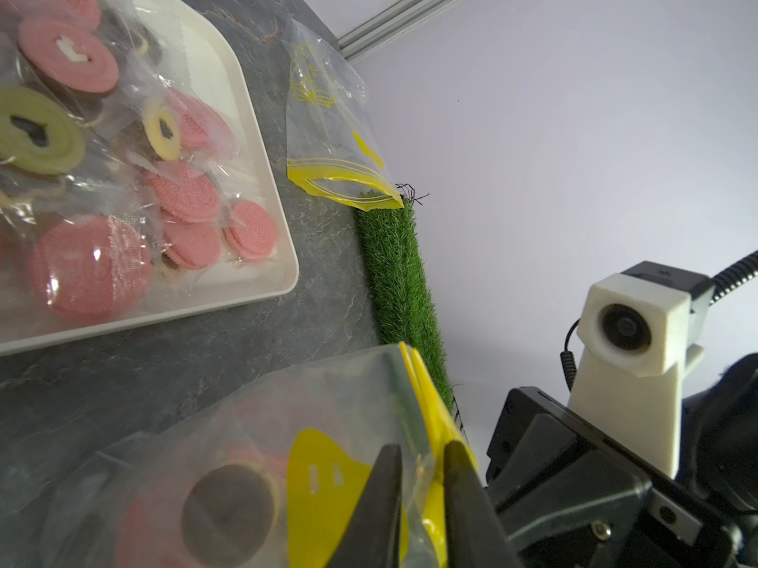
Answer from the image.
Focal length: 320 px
[request] TCP to the ziploc bag seen at [334, 162], side/vertical/depth components, in centimeters?
[reply] 9 centimeters to the left, 4 centimeters up and 32 centimeters forward in the gripper frame.
[request] how far r the fingers from the pink cookie seen at [66, 52]
Give it in centimeters.
[reply] 22 centimeters, roughly.
[request] Do I correct left or right to get aligned with the tray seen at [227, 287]?
[reply] Should be left.
[request] if the hand moves 6 centimeters straight ahead, does it still fall short of the tray
(yes/no)
[reply] Yes.
